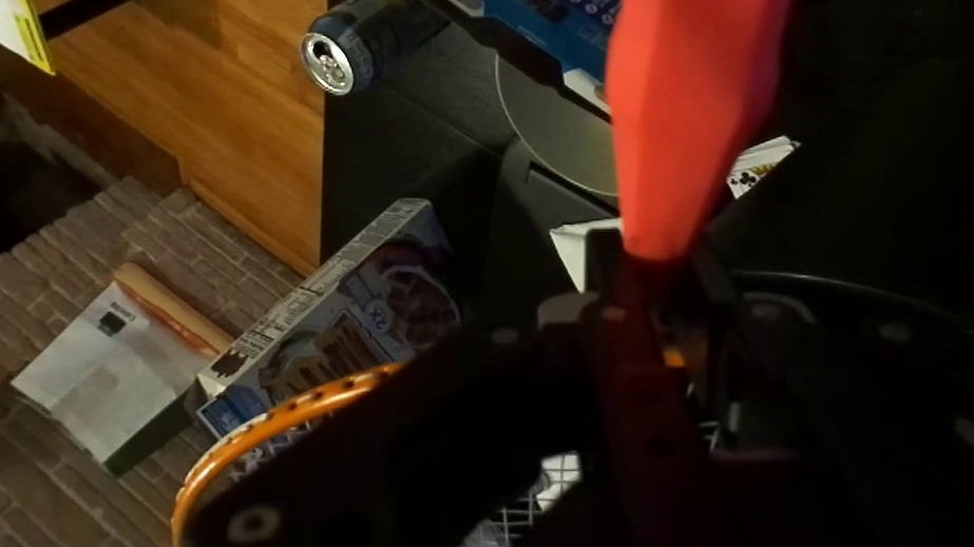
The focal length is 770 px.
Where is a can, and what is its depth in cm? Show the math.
Pixel: (382, 23)
Edges: (343, 2), (390, 64)
Size in pixels = √((390 − 343)² + (64 − 2)²) = 78 px
Real size ≈ 6.3 cm
Depth = focal length × real size ÷ size in pixels = 770 × 6.3 ÷ 78 = 62.2 cm
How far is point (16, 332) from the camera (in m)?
3.199
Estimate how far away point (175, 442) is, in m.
3.321
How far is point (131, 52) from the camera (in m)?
2.994
